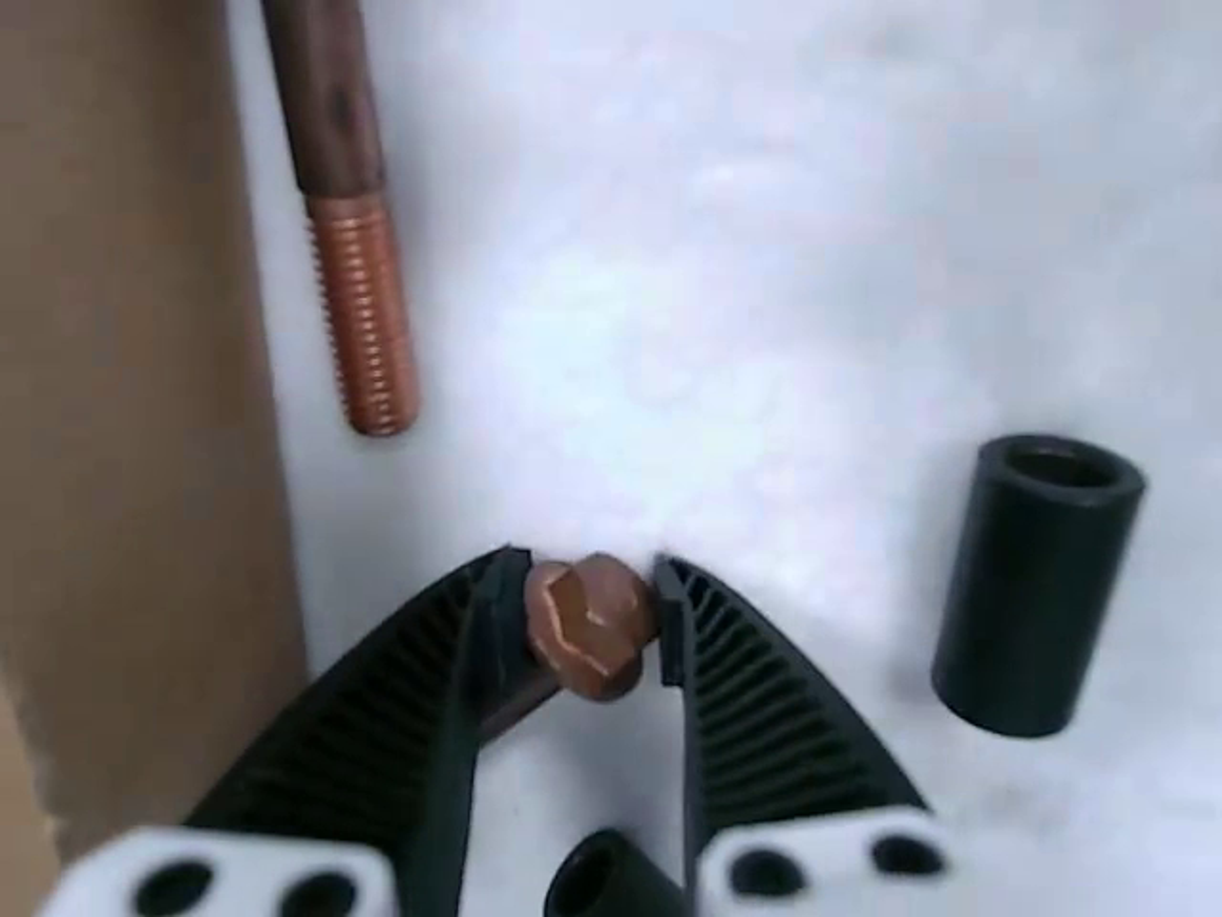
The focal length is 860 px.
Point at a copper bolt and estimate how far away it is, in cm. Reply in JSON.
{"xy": [354, 230], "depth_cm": 10.9}
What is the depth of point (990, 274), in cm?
11.1
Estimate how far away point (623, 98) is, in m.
0.108
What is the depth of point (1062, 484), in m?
0.112
